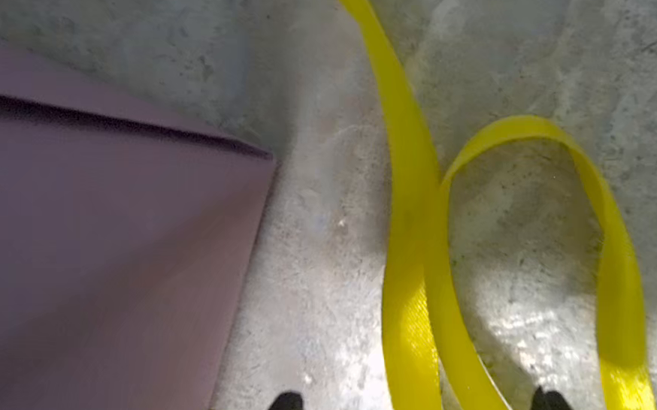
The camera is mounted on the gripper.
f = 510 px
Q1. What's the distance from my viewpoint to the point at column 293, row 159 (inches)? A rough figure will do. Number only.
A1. 5

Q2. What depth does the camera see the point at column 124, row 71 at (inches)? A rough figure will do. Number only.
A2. 5

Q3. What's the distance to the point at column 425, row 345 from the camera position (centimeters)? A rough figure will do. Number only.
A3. 12

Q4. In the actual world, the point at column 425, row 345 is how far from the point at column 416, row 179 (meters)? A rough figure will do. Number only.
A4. 0.04

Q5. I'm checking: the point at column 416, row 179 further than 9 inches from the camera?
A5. no

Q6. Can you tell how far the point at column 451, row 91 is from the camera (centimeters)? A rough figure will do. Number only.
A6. 11

